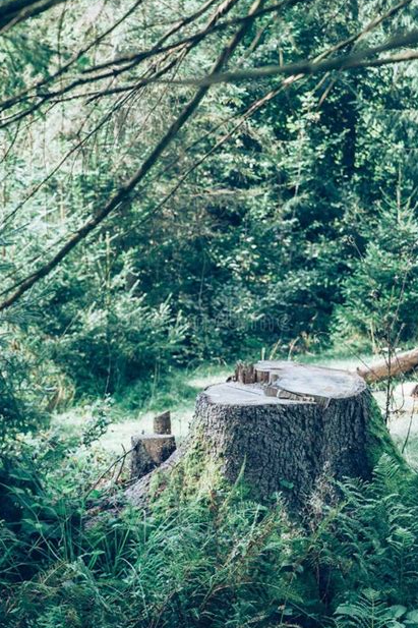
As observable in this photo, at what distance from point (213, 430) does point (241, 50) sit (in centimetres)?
1181

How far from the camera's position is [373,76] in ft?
50.6

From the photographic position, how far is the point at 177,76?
9.90m

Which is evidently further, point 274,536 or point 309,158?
point 309,158

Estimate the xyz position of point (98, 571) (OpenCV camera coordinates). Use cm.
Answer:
(-48, 111, 371)

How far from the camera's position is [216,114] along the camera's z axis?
12430 mm

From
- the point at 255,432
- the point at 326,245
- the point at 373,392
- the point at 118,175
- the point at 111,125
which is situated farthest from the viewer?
the point at 326,245

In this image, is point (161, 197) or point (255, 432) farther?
point (161, 197)

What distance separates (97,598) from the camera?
3326 mm

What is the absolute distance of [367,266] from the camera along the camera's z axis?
12.1 metres

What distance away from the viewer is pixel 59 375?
1011 centimetres

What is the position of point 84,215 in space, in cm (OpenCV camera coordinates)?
(-149, -118, 1032)

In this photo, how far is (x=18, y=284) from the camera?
2.12m

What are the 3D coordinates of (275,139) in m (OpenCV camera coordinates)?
(1.10, -2.89, 14.32)

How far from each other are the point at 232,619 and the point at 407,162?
12024 mm

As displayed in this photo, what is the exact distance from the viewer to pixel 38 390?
5191 millimetres

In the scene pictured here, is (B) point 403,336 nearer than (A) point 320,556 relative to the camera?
No

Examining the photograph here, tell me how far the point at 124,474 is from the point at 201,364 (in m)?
7.68

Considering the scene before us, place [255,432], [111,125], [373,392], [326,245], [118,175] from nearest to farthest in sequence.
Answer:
[111,125], [255,432], [373,392], [118,175], [326,245]

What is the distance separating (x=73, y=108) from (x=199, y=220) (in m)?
2.88

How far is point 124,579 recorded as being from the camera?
11.4 feet

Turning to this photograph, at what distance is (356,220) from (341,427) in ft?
35.7

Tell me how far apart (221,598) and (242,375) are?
169cm
